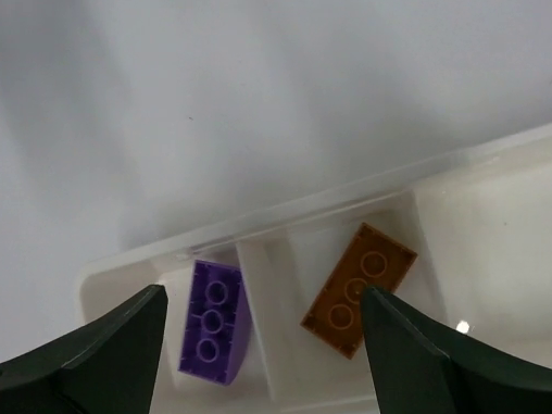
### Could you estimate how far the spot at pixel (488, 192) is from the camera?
0.21 meters

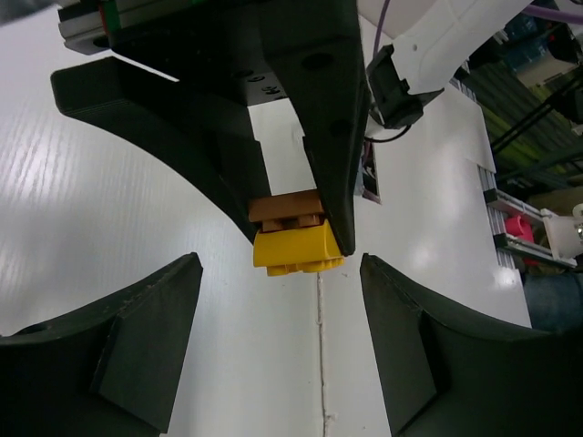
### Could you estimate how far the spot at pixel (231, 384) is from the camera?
0.34 meters

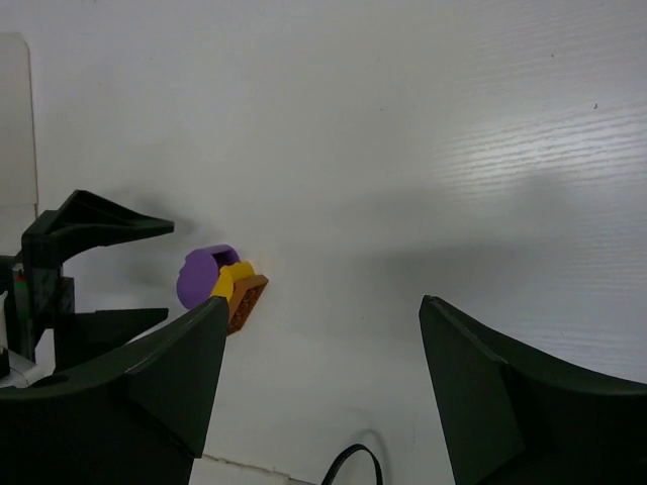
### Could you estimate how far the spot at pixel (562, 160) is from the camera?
0.24 meters

